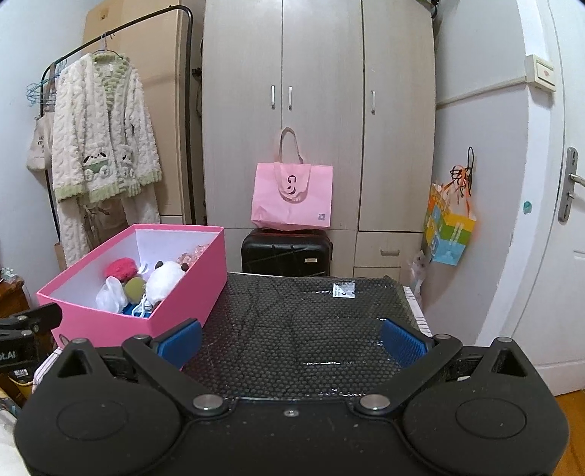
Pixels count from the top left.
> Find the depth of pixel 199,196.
Pixel 199,196 sits about 149.3 centimetres away.
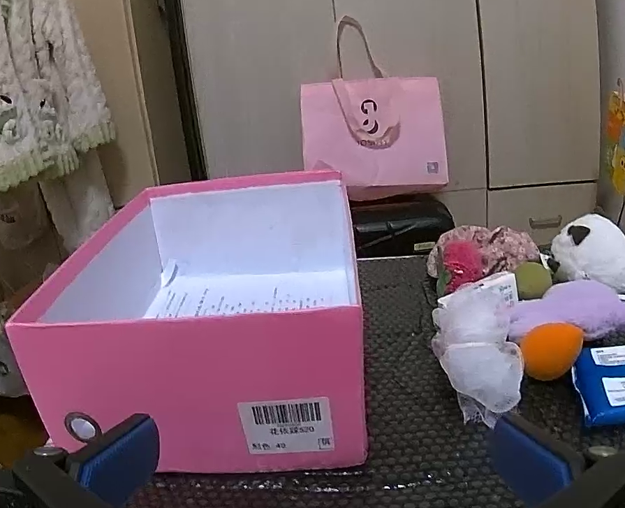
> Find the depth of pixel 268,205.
Pixel 268,205 sits about 52.4 centimetres away.
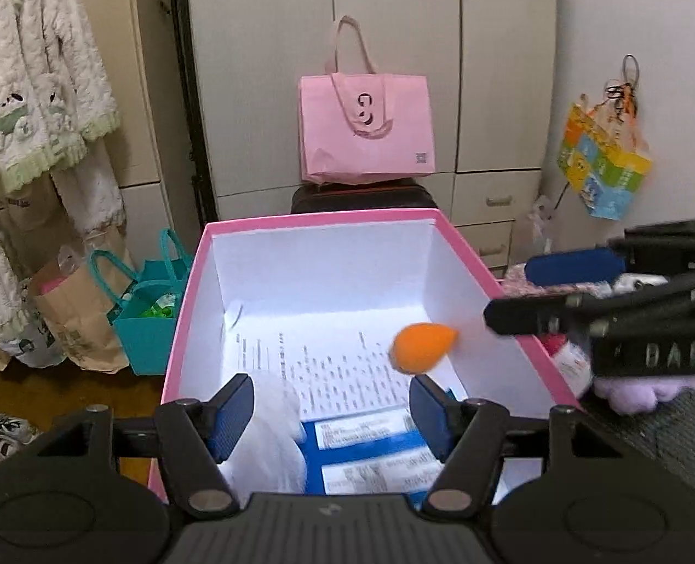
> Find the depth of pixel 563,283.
Pixel 563,283 sits about 20.1 centimetres away.
